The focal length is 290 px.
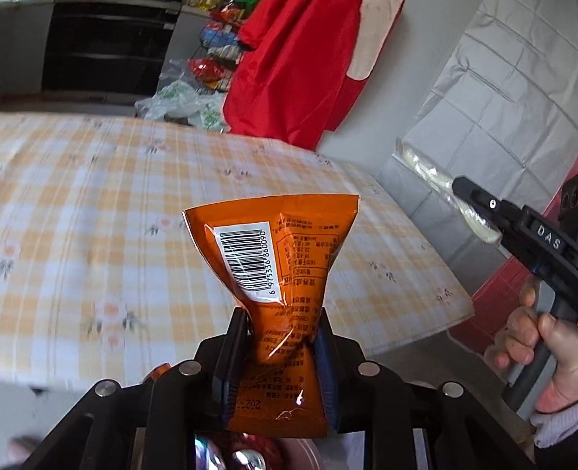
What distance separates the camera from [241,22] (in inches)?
43.77

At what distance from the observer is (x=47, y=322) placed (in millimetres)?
210

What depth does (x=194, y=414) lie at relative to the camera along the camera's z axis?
0.205 ft

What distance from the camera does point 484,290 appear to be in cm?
86.9

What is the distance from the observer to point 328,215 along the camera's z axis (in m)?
0.112

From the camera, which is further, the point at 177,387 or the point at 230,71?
the point at 230,71

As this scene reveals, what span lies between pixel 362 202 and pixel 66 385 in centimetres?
72.2

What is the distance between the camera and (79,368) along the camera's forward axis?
0.200 metres

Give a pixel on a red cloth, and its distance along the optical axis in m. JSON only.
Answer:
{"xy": [306, 48], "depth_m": 0.590}

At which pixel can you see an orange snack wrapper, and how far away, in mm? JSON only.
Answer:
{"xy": [276, 257], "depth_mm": 105}

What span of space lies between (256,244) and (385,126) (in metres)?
0.907

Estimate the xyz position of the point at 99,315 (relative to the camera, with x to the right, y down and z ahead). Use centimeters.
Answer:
(-20.4, 8.7, 25.1)

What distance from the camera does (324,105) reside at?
2.317ft

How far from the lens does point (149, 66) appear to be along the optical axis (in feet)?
5.061

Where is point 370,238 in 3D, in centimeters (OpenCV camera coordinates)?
(17.9, 0.8, 61.2)

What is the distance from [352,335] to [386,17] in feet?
2.380

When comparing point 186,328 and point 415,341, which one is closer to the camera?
point 186,328

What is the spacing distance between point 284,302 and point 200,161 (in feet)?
1.699

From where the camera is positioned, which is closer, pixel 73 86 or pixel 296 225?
pixel 296 225

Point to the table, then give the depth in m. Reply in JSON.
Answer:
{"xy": [48, 219], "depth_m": 0.293}
